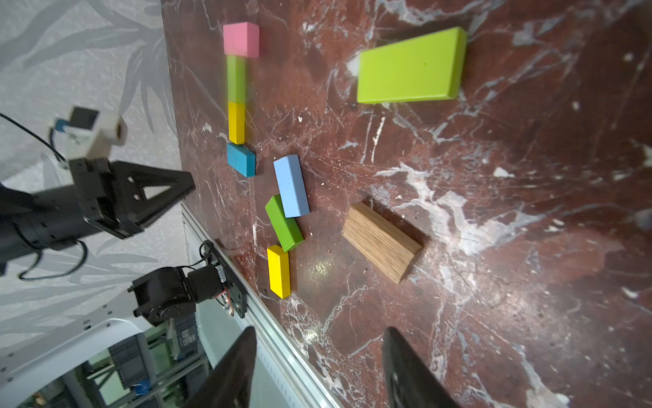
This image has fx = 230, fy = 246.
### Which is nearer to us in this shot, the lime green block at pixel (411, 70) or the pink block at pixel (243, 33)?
The lime green block is the nearer one.

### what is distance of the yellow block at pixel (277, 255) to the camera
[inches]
Maybe 11.6 in.

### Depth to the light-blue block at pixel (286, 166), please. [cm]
About 24.1 cm.

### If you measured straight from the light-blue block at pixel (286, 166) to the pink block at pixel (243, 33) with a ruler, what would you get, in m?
Best guess: 0.145 m.

